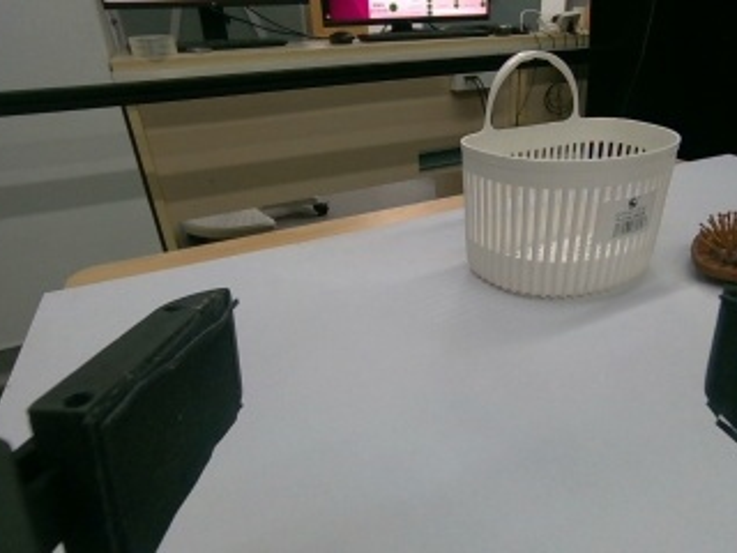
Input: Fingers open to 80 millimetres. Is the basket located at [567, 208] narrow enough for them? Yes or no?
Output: No.
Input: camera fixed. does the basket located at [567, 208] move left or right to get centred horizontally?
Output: Left.
